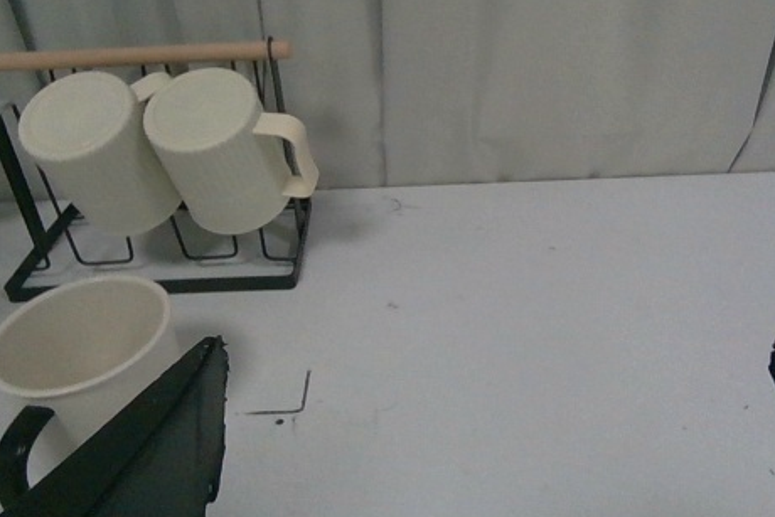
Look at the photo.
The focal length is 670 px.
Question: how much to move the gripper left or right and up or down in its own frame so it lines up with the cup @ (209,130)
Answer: Left 141 mm, down 109 mm

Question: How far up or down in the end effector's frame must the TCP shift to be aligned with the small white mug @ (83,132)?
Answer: Down 110 mm

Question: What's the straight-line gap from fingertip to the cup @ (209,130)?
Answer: Approximately 356 mm

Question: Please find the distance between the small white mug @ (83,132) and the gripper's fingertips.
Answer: Approximately 394 mm

